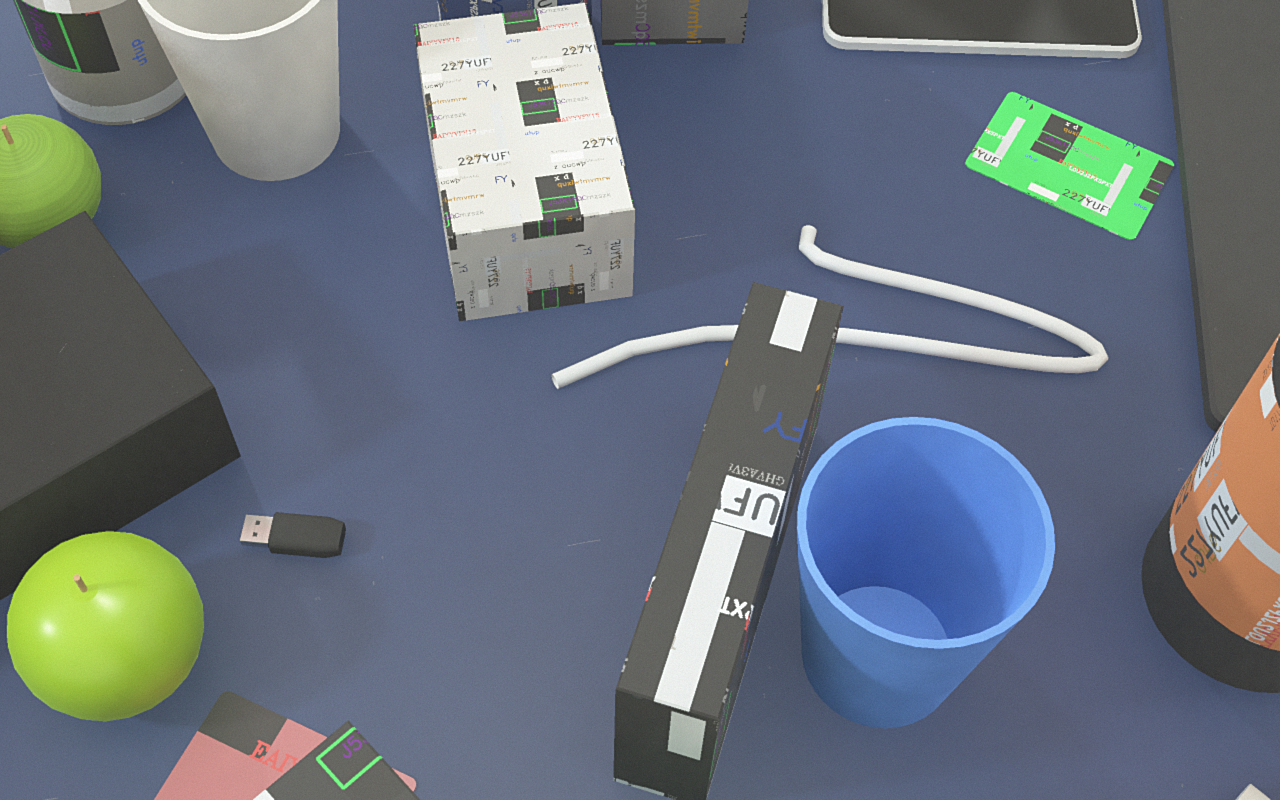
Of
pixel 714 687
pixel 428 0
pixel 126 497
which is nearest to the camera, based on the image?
pixel 714 687

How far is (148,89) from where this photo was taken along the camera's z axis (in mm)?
775

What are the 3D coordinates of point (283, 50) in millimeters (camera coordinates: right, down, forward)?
(-148, -146, 698)

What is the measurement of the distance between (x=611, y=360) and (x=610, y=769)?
181mm

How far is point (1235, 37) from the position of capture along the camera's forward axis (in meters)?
0.823

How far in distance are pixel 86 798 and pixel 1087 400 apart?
1.443ft

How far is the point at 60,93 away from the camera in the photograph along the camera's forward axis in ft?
2.559

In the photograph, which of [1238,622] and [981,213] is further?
[981,213]

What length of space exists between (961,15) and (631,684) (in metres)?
0.429

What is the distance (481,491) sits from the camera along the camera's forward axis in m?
0.699

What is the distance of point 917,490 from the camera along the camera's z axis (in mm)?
621

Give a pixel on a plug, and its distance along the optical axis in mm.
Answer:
[295,534], 675 mm

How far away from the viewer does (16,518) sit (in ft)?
2.086

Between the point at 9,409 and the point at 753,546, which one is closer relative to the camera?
the point at 753,546

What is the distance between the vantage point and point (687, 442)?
0.713 metres

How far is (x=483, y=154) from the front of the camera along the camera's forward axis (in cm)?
70.8

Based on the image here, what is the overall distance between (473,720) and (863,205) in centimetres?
30.3

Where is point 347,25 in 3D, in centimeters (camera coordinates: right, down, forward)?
(-14.5, -18.6, 83.1)
